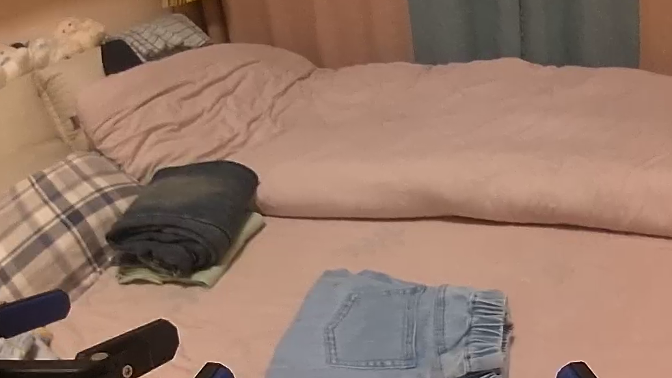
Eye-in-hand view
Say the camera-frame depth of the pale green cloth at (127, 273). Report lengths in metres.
Looking through the camera, the pale green cloth at (127, 273) is about 0.563 m away.

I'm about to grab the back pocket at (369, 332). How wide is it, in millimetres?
Edge to edge, the back pocket at (369, 332) spans 91 mm.

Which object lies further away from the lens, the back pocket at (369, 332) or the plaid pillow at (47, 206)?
Between the back pocket at (369, 332) and the plaid pillow at (47, 206), the one lying at greater depth is the plaid pillow.

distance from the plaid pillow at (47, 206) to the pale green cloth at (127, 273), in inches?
A straight line from the plaid pillow at (47, 206) to the pale green cloth at (127, 273) would be 10.3 in long.

